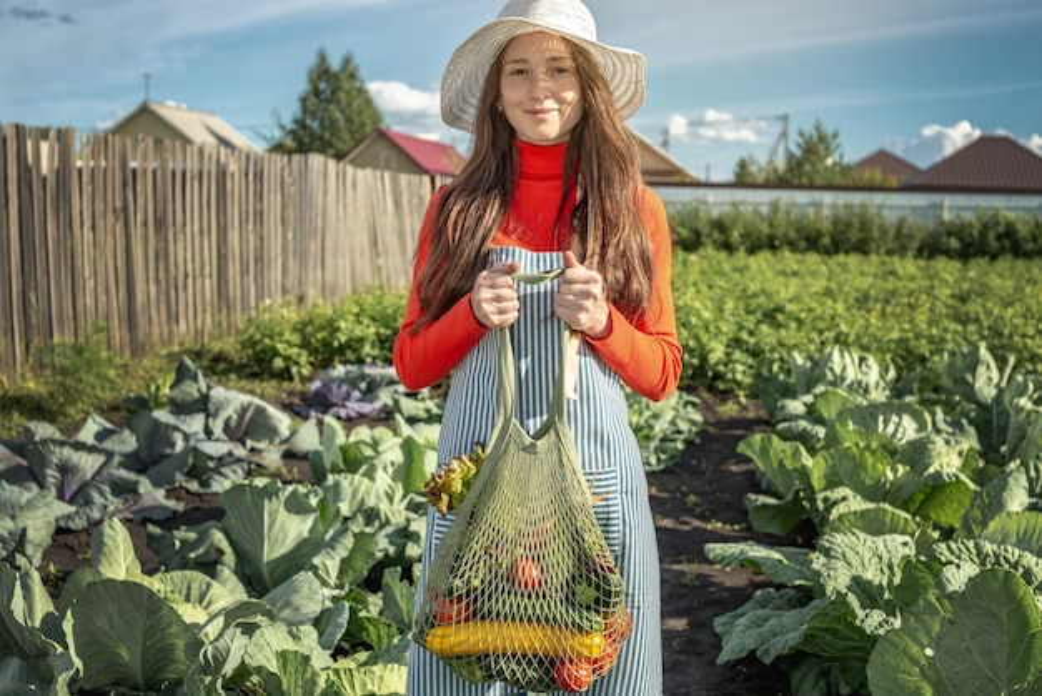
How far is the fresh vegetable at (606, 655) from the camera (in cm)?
187.8
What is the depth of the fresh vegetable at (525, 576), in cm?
178.4
